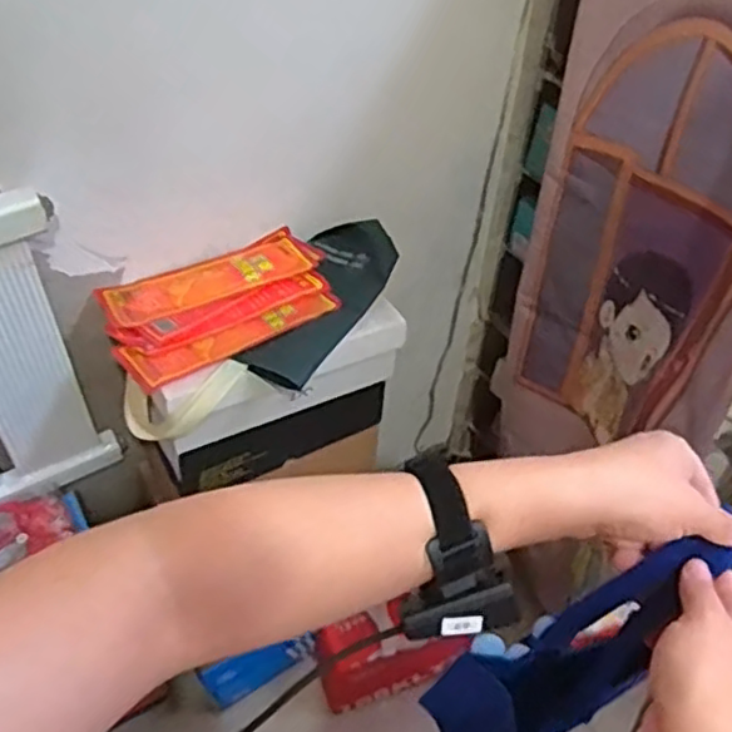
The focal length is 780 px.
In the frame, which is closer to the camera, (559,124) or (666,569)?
(666,569)

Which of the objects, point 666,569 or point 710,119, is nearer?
point 666,569

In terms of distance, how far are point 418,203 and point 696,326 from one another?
47.8cm

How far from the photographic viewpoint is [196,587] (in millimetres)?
381

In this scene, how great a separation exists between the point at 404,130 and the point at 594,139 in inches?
11.01

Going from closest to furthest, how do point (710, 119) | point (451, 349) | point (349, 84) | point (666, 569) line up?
1. point (666, 569)
2. point (710, 119)
3. point (349, 84)
4. point (451, 349)

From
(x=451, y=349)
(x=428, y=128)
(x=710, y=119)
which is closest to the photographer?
(x=710, y=119)

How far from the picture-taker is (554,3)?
1137 millimetres

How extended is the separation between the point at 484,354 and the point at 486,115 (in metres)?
0.601

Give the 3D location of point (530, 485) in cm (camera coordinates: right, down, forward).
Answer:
(9.3, 6.7, 44.0)

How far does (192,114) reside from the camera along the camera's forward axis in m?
0.968

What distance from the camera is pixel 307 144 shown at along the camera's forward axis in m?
1.092

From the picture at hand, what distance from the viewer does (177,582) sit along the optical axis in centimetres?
37.6

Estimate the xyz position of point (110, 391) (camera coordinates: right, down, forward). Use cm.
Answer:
(-37.1, 3.7, 113.6)

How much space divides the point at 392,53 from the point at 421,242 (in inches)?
14.02

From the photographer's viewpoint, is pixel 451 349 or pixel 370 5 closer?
pixel 370 5

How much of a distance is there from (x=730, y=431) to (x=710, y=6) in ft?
1.934

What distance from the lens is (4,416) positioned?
1.038m

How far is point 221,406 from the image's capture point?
37.87 inches

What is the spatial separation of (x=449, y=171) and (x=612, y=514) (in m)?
0.931

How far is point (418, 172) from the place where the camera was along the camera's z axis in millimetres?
1249

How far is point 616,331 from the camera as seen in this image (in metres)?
1.250

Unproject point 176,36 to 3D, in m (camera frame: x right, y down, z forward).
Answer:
(-0.215, -0.373, 0.885)
